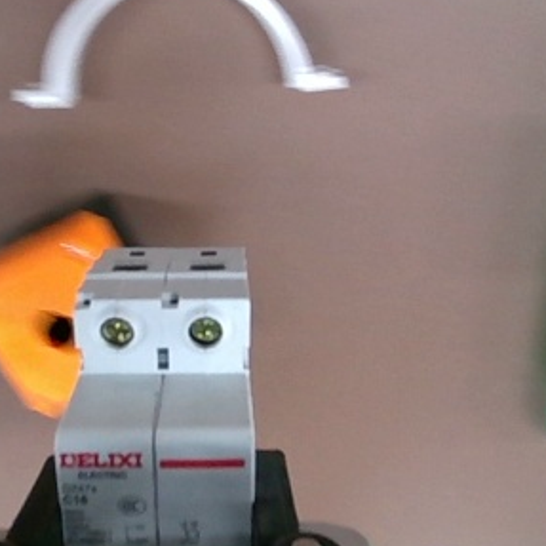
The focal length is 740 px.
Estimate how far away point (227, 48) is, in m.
0.357
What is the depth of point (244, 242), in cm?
40.1
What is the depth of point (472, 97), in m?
0.363
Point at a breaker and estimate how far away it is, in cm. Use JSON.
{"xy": [155, 438], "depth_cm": 13.3}
